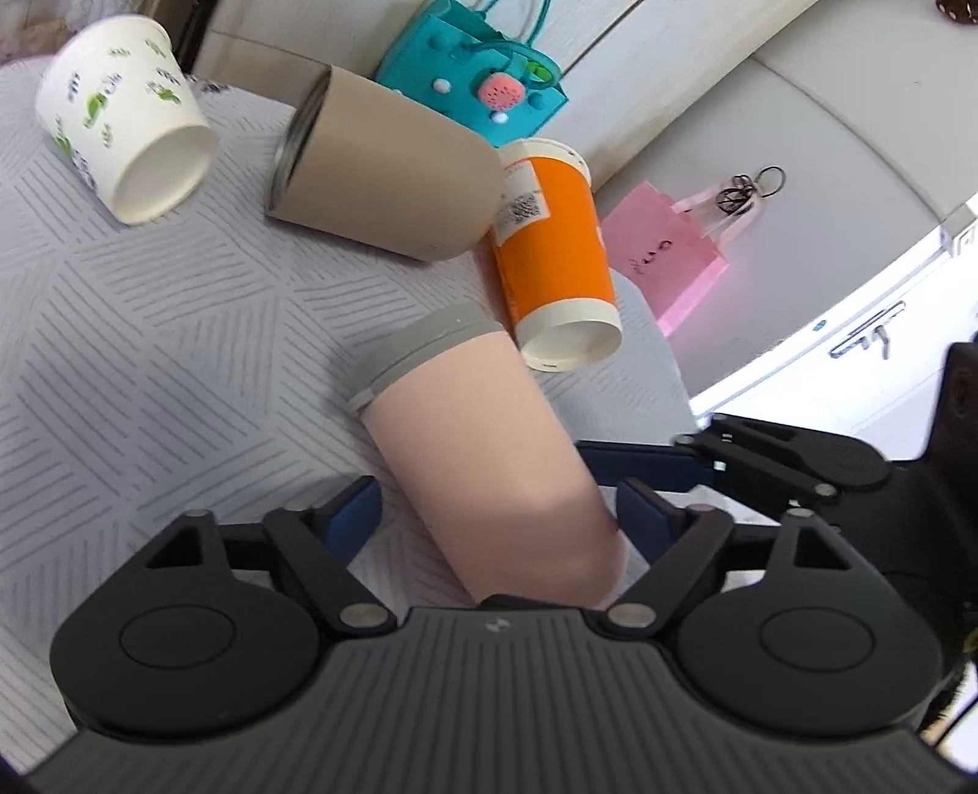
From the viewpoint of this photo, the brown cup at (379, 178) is 171 mm away.
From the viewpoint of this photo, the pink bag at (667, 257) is 894 mm away.
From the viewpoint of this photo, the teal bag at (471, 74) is 603 mm away.
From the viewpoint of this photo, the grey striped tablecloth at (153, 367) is 122 mm away.
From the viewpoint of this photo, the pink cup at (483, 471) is 132 mm away.
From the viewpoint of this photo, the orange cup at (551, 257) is 238 mm away.
